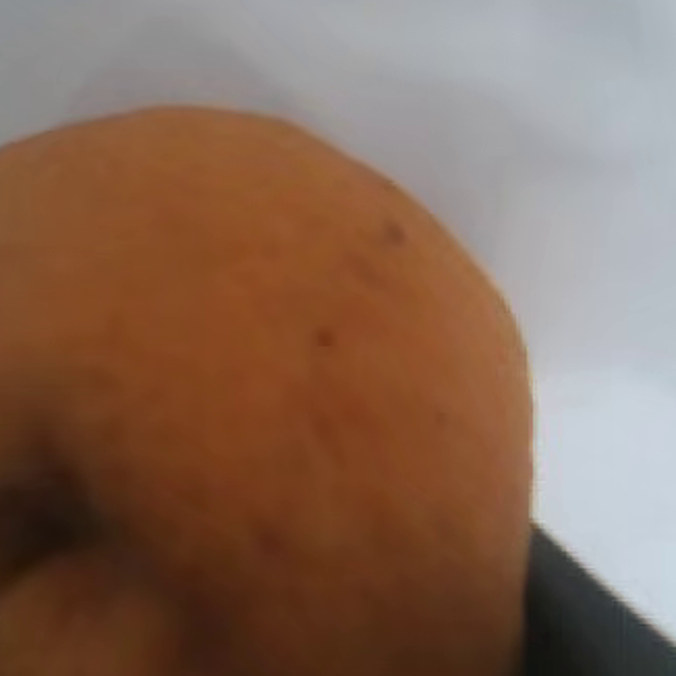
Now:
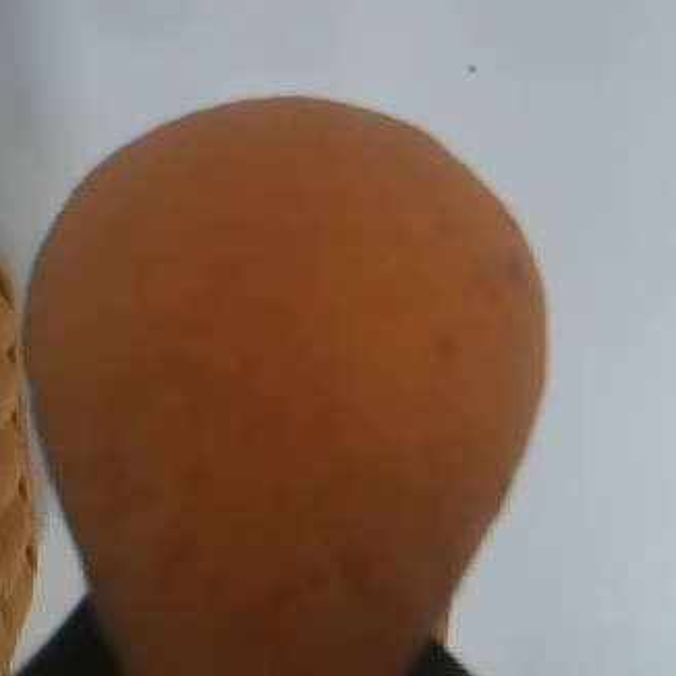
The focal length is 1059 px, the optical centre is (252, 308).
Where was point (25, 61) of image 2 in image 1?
out of view
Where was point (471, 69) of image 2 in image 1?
out of view
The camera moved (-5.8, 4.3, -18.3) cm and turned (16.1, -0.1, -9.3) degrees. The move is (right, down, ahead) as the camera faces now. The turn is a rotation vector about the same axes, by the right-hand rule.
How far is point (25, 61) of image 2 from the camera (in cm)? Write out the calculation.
In image 1: out of view, so can't triangulate
Estimated depth ≈ 34.0 cm
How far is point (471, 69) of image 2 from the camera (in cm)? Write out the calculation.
In image 1: out of view, so can't triangulate
Estimated depth ≈ 31.5 cm
